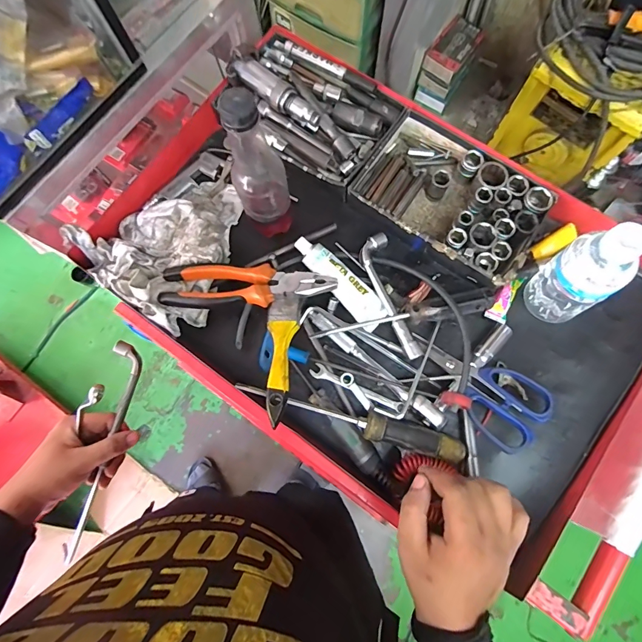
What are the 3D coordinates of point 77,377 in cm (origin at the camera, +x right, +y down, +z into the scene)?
(-86.1, 19.9, 136.8)

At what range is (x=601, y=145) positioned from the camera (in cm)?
101.8

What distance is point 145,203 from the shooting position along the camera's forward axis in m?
0.491

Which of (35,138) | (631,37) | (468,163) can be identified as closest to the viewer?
(35,138)

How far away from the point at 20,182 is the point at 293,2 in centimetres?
137.8

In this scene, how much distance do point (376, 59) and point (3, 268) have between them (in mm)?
1579

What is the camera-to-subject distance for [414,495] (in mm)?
347

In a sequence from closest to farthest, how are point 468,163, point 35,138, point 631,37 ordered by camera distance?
point 35,138, point 468,163, point 631,37

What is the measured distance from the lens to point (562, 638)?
1.253m

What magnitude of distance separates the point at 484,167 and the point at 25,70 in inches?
19.56

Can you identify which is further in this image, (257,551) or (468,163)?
(468,163)

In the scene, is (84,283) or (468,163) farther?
(84,283)

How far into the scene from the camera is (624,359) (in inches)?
16.37

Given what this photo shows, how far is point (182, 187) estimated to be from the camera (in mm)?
495

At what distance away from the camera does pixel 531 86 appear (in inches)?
40.00

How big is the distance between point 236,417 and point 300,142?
106.8cm

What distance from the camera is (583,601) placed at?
41.8cm

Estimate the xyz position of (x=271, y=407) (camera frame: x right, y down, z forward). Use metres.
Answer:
(-0.049, 0.086, 0.382)

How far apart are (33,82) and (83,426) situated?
357 millimetres

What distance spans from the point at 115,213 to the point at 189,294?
0.145 metres

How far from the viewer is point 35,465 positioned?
407 millimetres

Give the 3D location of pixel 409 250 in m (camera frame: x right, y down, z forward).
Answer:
(0.111, -0.089, 0.480)
